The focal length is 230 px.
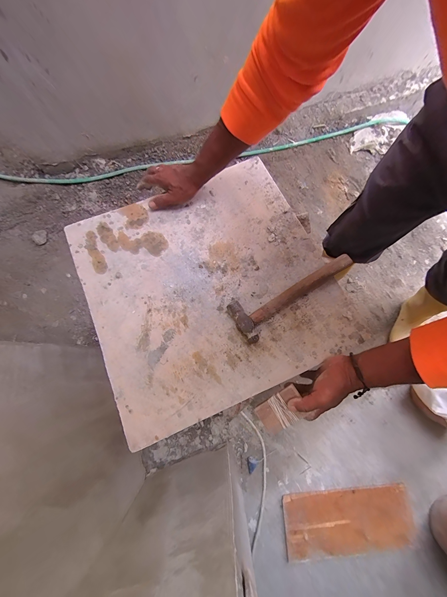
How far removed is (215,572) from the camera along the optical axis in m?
0.362

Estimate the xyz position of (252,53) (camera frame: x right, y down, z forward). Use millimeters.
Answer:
(42, -347, 333)

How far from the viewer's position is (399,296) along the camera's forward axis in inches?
42.46

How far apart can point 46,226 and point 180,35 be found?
38.83 inches

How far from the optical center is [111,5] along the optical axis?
2.108 feet

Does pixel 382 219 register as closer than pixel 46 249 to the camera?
Yes

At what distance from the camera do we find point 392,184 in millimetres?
501

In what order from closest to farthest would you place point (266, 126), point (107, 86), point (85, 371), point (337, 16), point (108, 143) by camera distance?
1. point (337, 16)
2. point (266, 126)
3. point (85, 371)
4. point (107, 86)
5. point (108, 143)

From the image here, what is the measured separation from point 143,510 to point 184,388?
0.440 meters

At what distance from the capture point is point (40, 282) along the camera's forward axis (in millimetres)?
1084

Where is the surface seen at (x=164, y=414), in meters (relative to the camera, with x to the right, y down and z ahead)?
(-0.109, 0.213, 0.431)

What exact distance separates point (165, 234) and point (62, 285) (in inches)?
32.15

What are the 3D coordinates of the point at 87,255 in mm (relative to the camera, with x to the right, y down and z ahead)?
(-302, -96, 521)

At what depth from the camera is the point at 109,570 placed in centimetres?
44.1

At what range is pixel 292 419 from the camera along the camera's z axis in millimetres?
412

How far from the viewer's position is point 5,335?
104.9cm

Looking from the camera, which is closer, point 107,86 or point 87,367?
point 87,367

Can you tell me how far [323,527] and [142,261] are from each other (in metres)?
1.111

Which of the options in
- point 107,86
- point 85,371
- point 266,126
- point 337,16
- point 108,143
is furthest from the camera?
point 108,143

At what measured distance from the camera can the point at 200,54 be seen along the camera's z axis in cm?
90.1

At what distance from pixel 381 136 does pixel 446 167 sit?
118.3cm

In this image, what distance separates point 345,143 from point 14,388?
5.525ft

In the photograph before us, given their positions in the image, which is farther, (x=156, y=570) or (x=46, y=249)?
(x=46, y=249)
